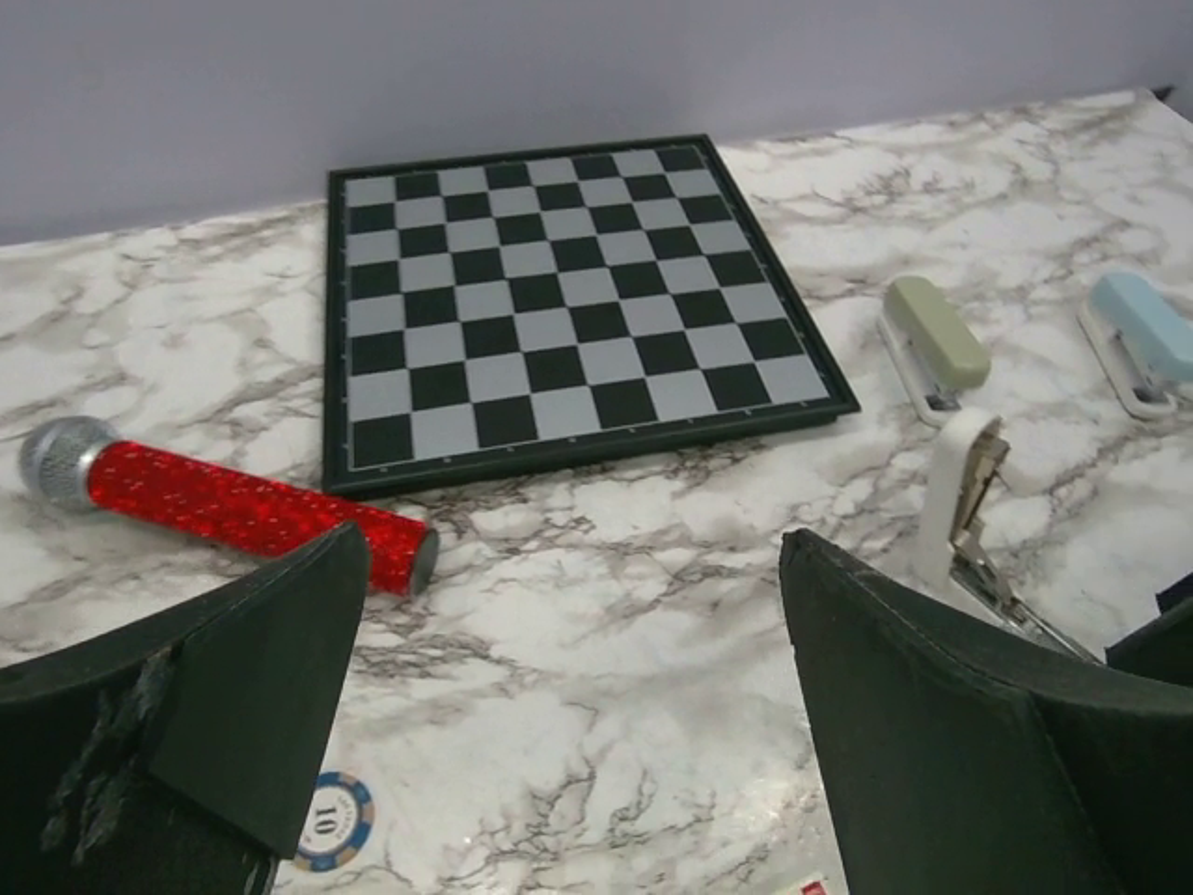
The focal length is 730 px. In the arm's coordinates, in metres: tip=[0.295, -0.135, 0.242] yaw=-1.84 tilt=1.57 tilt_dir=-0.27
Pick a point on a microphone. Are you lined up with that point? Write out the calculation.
Microphone: at (77, 461)
Where the gripper would land, going straight down: (573, 824)
Error right in the picture ~ -0.265 m
Error up in the picture ~ 0.159 m
Picture right, in the arm's axes = (cos(yaw), sin(yaw)) = (cos(-1.84), sin(-1.84)) = (-0.266, -0.964)
Picture up, in the arm's axes = (-sin(yaw), cos(yaw)) = (0.964, -0.266)
Move = error right * picture right + error up * picture up = -0.265 * (-0.266, -0.964) + 0.159 * (0.964, -0.266) = (0.224, 0.213) m
Target = tip + move = (0.295, -0.135) + (0.224, 0.213) = (0.519, 0.078) m
Length of the move = sqrt(0.224**2 + 0.213**2) = 0.309 m
Lined up (within 0.02 m)? 0.309 >= 0.02, so no
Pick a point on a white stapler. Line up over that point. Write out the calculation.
White stapler: at (951, 560)
Where the gripper would land, going straight down: (573, 824)
Error right in the picture ~ 0.182 m
Error up in the picture ~ 0.108 m
Picture right, in the arm's axes = (cos(yaw), sin(yaw)) = (cos(-1.84), sin(-1.84)) = (-0.266, -0.964)
Picture up, in the arm's axes = (-sin(yaw), cos(yaw)) = (0.964, -0.266)
Move = error right * picture right + error up * picture up = 0.182 * (-0.266, -0.964) + 0.108 * (0.964, -0.266) = (0.056, -0.204) m
Target = tip + move = (0.295, -0.135) + (0.056, -0.204) = (0.351, -0.339) m
Length of the move = sqrt(0.056**2 + (-0.204)**2) = 0.212 m
Already lined up (within 0.02 m)? 0.212 >= 0.02, so no
